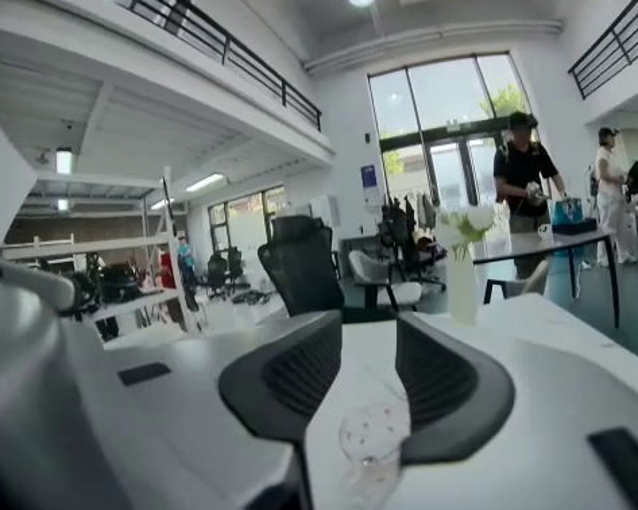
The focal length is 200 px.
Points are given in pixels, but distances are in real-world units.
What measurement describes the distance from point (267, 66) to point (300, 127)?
3.816 ft

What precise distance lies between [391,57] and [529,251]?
4881 mm

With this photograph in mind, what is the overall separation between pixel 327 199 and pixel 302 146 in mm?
1216

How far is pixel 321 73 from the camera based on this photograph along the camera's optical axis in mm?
3832

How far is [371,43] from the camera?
2693mm

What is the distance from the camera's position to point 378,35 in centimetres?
277.7

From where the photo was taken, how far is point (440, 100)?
9.654 feet

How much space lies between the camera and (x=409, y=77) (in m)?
3.111

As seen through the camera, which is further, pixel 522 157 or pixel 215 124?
pixel 215 124

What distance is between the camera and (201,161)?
10.696ft

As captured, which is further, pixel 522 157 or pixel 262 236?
pixel 262 236

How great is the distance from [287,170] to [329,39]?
3.493m

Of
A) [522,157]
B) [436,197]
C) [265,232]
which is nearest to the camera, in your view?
[522,157]

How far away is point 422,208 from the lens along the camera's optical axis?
3241mm

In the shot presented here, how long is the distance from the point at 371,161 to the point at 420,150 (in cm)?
106.1

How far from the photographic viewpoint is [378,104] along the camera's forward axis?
11.753 ft

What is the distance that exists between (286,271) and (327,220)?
3006 mm

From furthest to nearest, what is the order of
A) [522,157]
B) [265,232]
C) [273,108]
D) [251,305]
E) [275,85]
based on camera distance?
[265,232] > [251,305] > [275,85] > [273,108] > [522,157]

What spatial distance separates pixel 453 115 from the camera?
2890 mm

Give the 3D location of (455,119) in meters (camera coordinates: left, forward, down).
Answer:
(-2.687, 2.898, -2.726)

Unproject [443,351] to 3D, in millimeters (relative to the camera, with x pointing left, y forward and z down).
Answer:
(-73, 108, 64)

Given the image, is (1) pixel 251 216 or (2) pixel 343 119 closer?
(2) pixel 343 119

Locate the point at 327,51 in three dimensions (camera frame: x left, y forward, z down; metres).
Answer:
(0.099, 3.424, -4.759)
